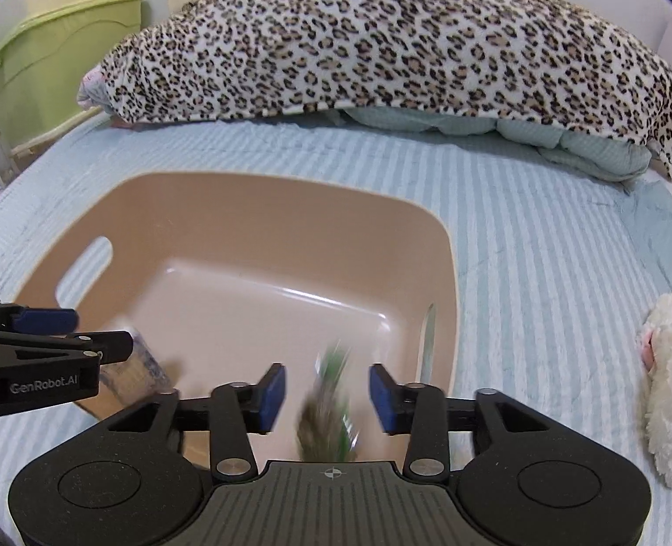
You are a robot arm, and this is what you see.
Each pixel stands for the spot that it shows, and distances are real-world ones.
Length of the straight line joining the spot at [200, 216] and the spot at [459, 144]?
47.9 centimetres
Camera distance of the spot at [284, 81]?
52.7 centimetres
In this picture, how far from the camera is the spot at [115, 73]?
56.4 centimetres
